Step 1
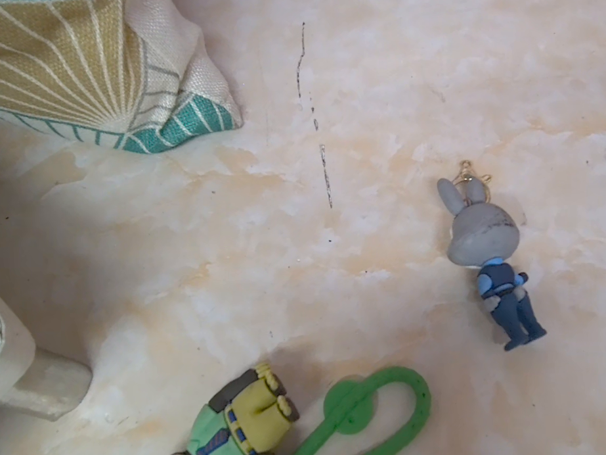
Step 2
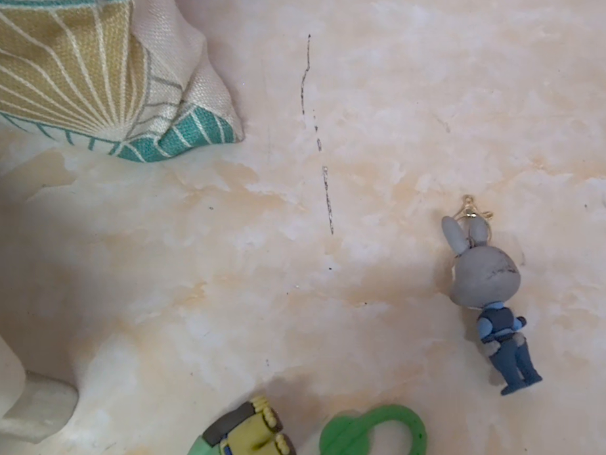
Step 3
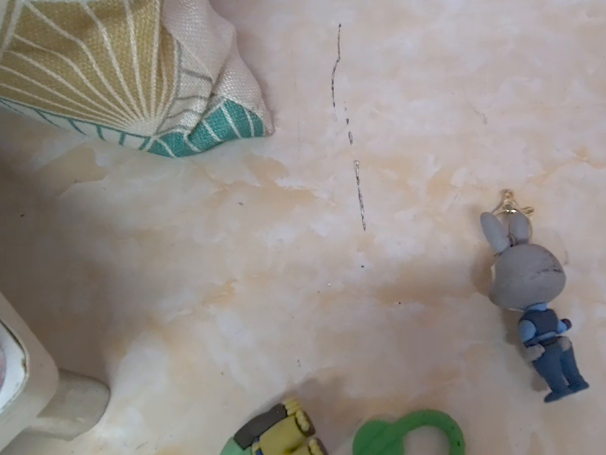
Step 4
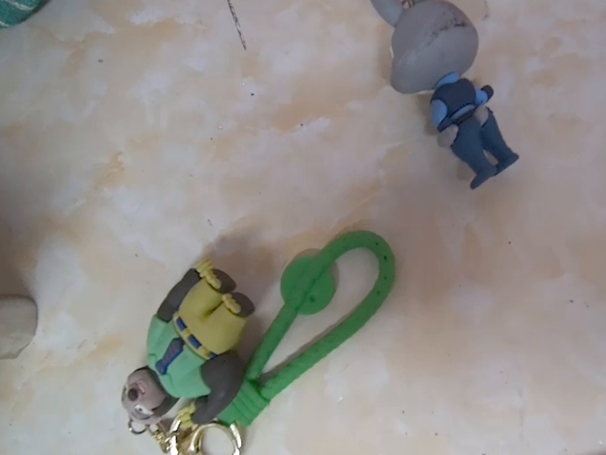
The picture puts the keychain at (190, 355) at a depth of 6.7in.
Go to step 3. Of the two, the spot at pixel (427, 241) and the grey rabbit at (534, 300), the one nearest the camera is the grey rabbit at (534, 300).
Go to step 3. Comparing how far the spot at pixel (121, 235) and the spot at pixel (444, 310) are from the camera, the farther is the spot at pixel (121, 235).
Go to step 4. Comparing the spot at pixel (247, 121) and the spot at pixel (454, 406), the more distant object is the spot at pixel (247, 121).
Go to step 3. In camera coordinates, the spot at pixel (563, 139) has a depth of 9.6in.
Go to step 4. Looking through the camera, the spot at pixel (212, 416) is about 6.7in away.
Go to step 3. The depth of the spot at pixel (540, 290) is 7.1in.
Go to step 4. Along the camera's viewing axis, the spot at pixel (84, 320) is 8.2in out.
